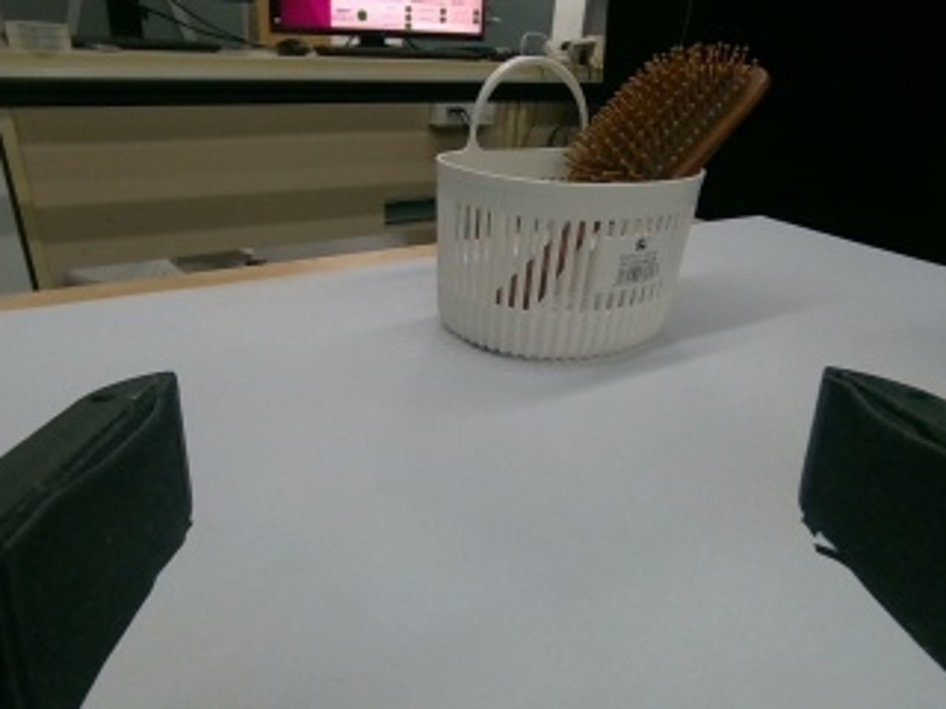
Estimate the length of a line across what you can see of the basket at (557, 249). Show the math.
Real span ≈ 14.0 cm
Edge pixels: (438, 229), (676, 278)
Span in the image = √((676 − 438)² + (278 − 229)²) = 243 px
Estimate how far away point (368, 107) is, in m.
1.520
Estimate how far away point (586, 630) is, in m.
0.197
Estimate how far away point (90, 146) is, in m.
1.272
